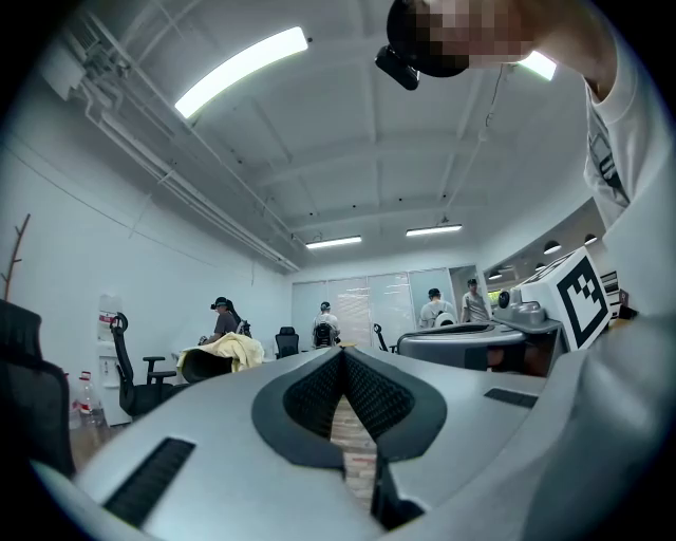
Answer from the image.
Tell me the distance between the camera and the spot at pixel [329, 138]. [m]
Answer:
2.00 m
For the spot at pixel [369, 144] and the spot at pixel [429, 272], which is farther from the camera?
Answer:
The spot at pixel [429, 272]
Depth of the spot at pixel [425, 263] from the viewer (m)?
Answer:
3.81 m
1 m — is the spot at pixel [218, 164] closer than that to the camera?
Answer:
Nope
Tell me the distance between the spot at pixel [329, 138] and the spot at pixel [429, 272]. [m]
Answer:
3.61 m
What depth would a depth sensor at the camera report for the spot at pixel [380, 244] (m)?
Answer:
4.23 m
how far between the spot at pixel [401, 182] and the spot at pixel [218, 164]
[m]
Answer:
3.29 m
